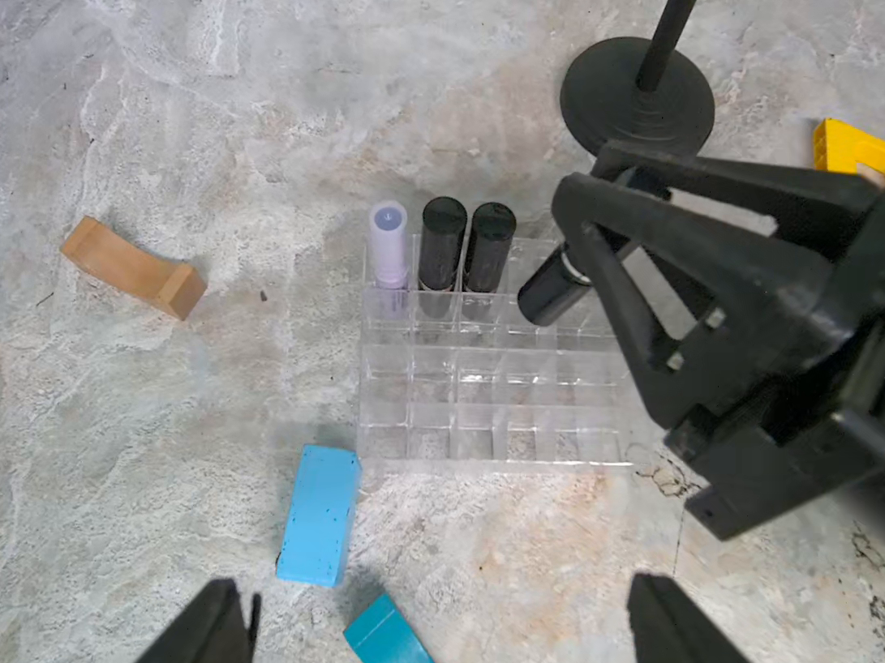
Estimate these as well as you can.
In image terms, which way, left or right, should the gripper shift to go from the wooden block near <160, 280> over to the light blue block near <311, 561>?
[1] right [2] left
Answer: 1
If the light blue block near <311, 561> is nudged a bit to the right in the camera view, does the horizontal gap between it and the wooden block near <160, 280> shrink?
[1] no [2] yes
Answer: 1
